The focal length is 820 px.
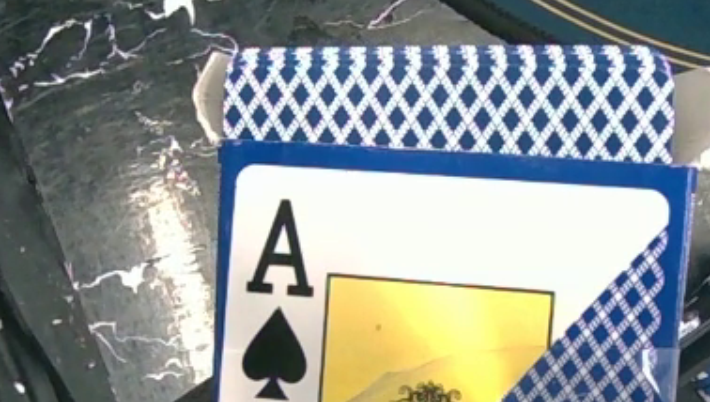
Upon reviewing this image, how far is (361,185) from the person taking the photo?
0.368 feet

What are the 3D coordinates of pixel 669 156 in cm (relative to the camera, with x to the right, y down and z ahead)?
(4.1, -0.6, 10.4)

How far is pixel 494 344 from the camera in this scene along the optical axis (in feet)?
0.349

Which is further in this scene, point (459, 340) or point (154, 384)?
point (154, 384)

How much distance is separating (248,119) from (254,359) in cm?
3.3

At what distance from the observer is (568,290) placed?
0.343ft

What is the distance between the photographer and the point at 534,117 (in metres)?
0.109

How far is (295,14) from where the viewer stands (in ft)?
1.094

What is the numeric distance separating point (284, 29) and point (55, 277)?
135 millimetres

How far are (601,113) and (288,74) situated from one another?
0.142ft

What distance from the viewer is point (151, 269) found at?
335 mm

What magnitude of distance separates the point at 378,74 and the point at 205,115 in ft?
0.084

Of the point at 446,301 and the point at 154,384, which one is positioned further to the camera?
the point at 154,384

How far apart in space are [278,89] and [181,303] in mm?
234

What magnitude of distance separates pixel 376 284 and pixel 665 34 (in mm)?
266

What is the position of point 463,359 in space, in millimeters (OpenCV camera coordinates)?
(15, 21, 107)

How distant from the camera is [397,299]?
110mm

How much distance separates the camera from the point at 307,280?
11.3 cm

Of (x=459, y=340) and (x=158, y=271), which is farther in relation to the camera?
(x=158, y=271)

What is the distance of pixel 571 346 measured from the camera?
10.4 cm

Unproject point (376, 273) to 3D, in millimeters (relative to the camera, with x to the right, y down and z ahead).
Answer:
(3, 10, 111)
